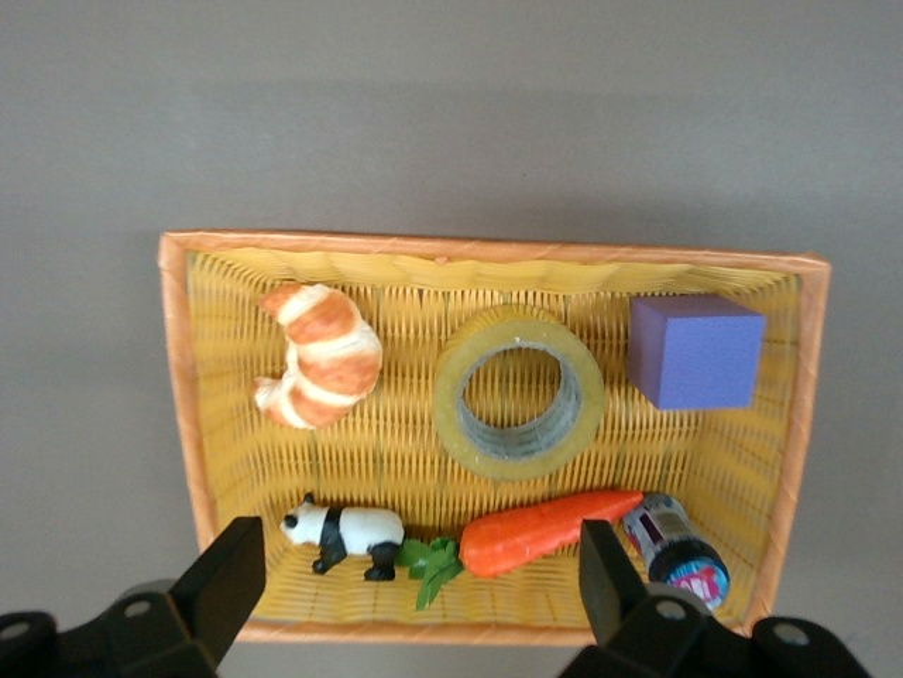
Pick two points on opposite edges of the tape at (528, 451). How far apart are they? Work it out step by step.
Real size ~ 10.9 cm
Opposite edges: (433, 392), (603, 392)
Apparent size = 603 - 433 = 170 px
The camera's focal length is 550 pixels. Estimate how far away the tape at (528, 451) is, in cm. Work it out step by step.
Distance = focal length * real size / apparent size = 550 * 10.9 / 170 = 35.3 cm
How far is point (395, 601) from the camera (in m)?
0.401
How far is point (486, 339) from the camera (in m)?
0.341
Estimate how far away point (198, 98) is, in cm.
34.8
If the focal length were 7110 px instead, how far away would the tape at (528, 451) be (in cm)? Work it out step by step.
Distance = focal length * real size / apparent size = 7110 * 10.9 / 170 = 455.9 cm
